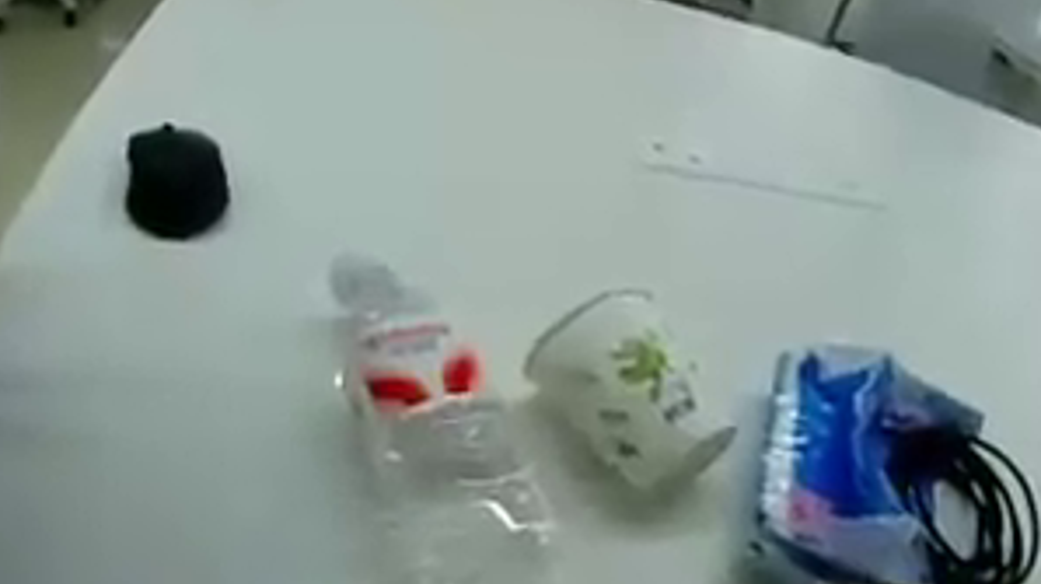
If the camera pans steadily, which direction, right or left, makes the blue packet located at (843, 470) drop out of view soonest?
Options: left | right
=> left
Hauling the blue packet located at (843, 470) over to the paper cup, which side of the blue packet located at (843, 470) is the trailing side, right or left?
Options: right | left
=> right
